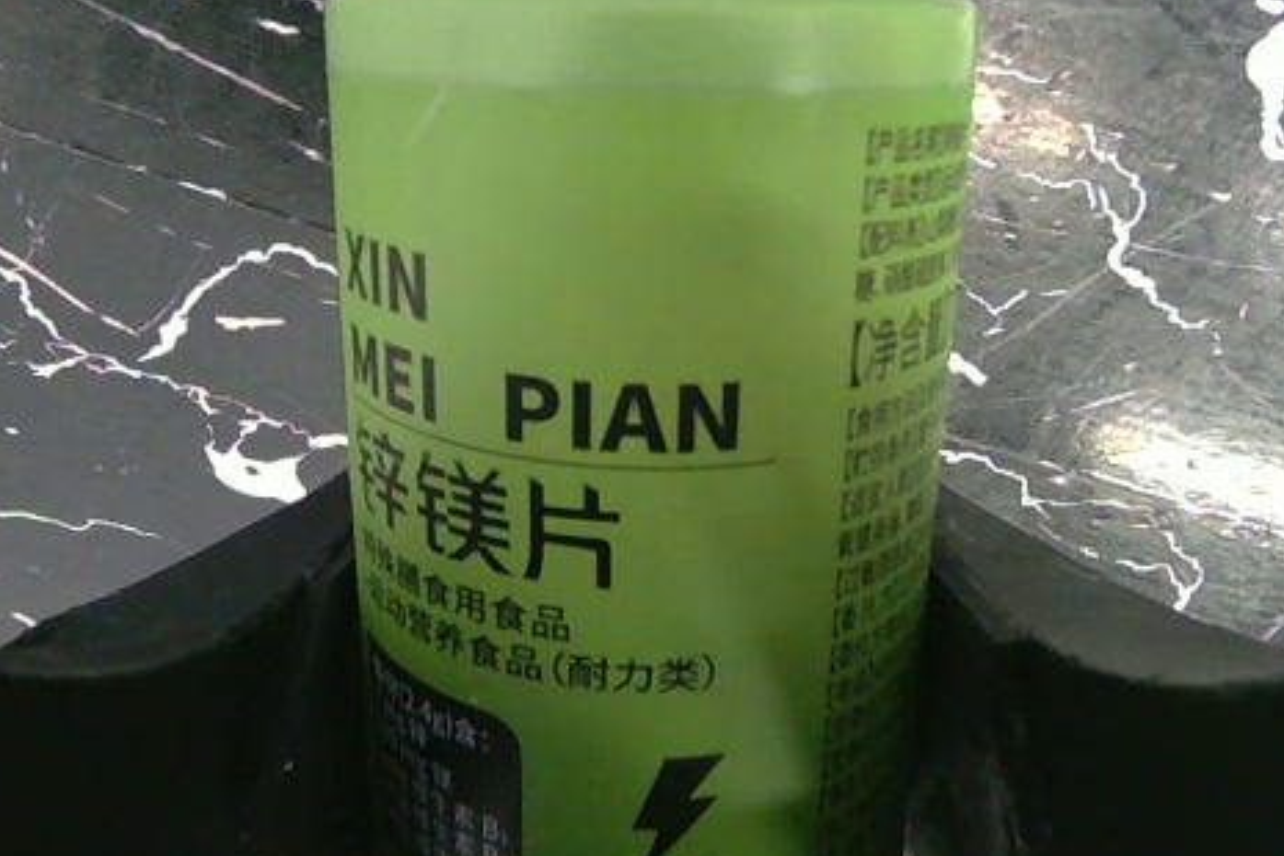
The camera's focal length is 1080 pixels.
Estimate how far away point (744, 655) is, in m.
0.074
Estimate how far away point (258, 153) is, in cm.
15.2
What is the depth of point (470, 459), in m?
0.072
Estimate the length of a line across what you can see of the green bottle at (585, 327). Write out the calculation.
Physical size ≈ 4.4 cm
Edges: (346, 327), (951, 327)
Size in the image = 951 - 346 = 605 px
